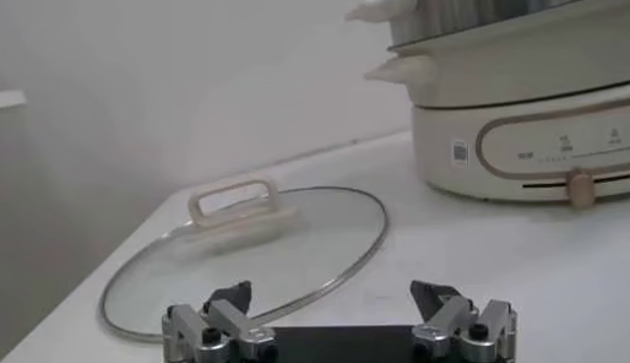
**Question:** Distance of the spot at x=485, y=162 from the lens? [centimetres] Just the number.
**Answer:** 33.7

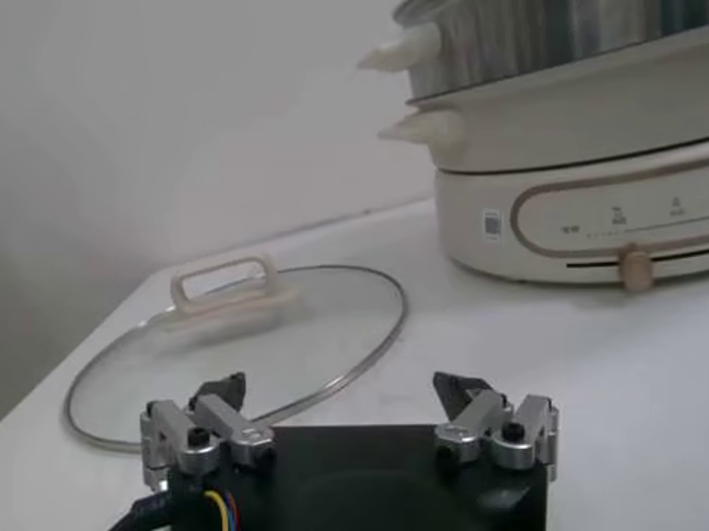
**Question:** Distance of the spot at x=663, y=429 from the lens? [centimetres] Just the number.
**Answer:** 21.3

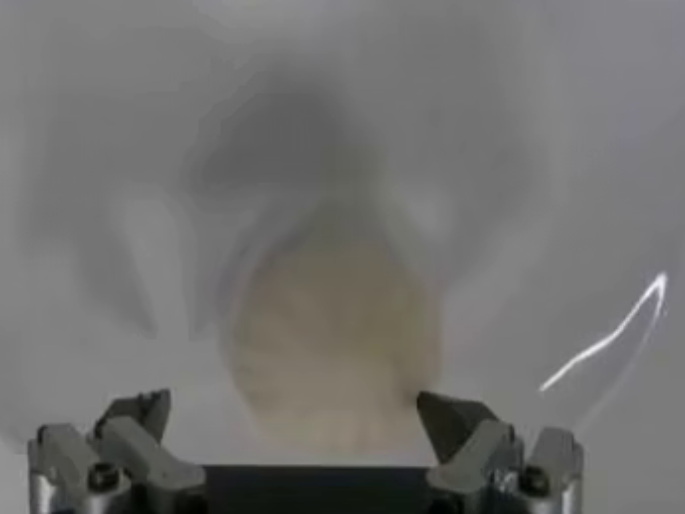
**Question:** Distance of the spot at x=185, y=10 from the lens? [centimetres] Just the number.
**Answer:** 24.2

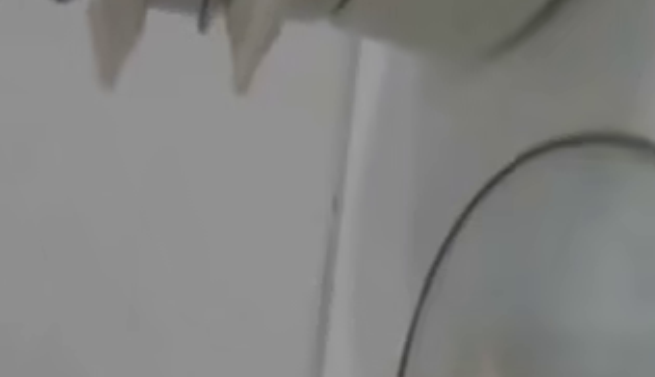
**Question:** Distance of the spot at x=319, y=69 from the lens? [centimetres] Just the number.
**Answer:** 63.5

